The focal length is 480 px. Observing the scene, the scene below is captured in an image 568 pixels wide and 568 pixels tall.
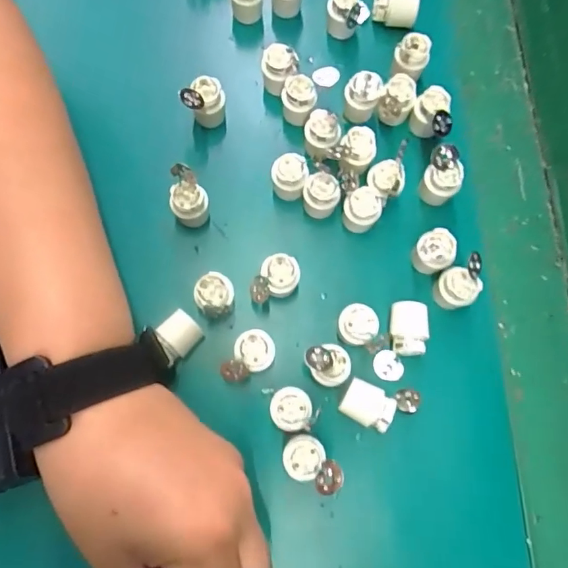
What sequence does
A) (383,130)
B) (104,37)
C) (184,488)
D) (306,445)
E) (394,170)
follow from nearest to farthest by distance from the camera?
(184,488) → (306,445) → (394,170) → (383,130) → (104,37)

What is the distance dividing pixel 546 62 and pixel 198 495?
1.274 m

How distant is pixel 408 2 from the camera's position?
1.025 feet

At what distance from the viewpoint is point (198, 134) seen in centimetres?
31.3

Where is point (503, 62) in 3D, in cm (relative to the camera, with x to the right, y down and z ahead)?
(15.1, -15.3, 33.1)

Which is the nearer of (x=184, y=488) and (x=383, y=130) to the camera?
(x=184, y=488)

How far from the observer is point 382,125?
31.4 cm

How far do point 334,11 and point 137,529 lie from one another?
0.311 metres

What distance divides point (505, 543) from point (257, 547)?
14.6 centimetres

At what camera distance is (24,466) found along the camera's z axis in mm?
225

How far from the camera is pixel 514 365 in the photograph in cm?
28.1

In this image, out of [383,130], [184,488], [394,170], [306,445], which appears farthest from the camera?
[383,130]

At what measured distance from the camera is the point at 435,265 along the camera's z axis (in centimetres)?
27.5

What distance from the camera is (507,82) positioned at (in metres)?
0.327

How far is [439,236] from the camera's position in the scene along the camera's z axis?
0.886 feet

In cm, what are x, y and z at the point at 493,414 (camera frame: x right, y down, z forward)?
(12.1, 7.5, 27.8)

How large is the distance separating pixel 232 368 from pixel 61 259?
98mm

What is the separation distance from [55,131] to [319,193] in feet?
0.466

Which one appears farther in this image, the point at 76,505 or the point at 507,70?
the point at 507,70

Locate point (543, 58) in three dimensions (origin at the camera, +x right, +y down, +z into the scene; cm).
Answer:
(59.8, -51.9, 110.9)

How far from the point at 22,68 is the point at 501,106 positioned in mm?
289

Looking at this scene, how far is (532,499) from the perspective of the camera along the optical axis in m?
0.262

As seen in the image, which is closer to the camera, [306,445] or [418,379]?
[306,445]
